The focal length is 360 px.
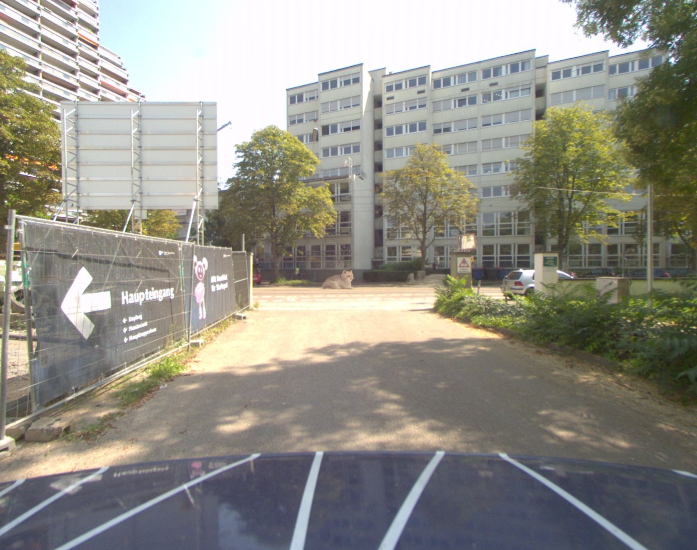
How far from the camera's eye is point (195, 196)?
11.1 metres

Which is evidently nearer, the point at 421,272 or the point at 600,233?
the point at 421,272

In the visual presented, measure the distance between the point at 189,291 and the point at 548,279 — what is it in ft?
38.4

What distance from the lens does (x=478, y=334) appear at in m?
8.40

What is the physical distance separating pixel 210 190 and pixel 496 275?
34251 mm

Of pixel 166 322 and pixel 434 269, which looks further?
pixel 434 269

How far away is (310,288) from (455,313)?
17.6m

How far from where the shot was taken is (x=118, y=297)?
435cm

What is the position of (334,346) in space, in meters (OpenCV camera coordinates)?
(-0.32, 1.49, 7.45)

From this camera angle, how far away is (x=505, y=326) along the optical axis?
802 cm

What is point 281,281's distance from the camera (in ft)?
105

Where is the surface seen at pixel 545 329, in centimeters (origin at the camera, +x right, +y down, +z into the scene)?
(336, 93, 648)

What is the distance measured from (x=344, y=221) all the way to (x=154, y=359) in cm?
4364

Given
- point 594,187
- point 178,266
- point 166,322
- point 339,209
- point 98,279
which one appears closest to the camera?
point 98,279

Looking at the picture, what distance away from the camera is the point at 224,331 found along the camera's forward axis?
28.3 ft

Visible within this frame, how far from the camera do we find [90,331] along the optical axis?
3883 mm

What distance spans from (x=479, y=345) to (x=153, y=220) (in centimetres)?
3128

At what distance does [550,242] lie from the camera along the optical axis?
44445 mm

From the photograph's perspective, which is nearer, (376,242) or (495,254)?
(495,254)

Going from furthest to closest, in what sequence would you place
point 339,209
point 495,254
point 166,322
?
point 495,254, point 339,209, point 166,322

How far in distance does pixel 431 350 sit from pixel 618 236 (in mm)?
46968

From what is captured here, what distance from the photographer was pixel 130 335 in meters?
4.74

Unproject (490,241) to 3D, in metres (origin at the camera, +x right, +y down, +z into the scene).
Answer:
(16.24, -3.86, 43.03)
